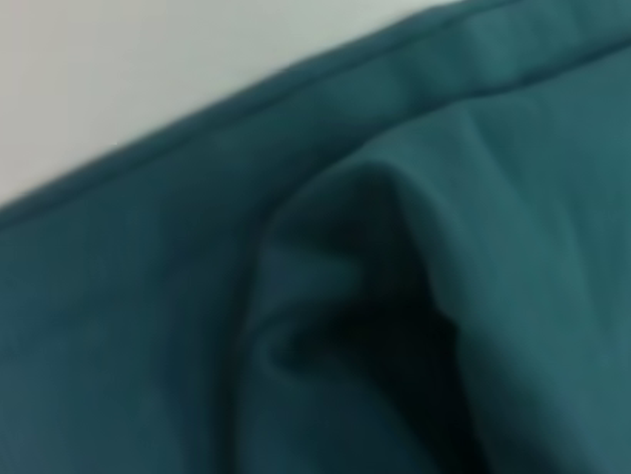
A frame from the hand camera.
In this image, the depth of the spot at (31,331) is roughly 0.182 m.
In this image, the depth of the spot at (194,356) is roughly 0.195 m.
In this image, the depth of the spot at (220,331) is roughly 0.199 m.
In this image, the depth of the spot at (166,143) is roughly 0.210 m.
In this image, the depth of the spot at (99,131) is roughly 0.204 m.
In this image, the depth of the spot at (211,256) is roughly 0.205 m.
